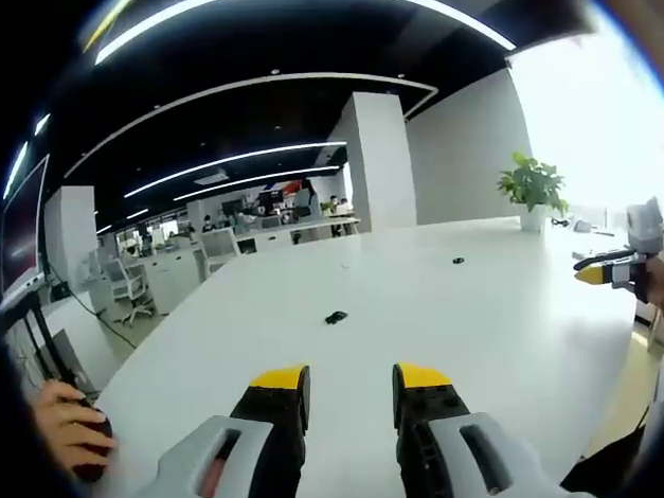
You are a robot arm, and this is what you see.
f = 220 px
### Is it the case that point (528, 333) is closer to the camera than point (394, 266)? (Y/N)
Y

### What's the straight distance from point (294, 163) over to point (253, 259)? [m] Digits only.
4.45

### What distance separates point (253, 259) from the camera? [m] Digits only.
1.05

### Which object has the greater depth, point (294, 163) or point (272, 135)?
point (294, 163)

### Depth reading at point (334, 164)? [m] Digits only.
5.21

### What's the distance from my viewpoint to point (466, 202)? [m] Digits only.
2.51

### Judging from the image, how far is point (528, 333) from point (394, 266)? [m] Digits only.
0.42

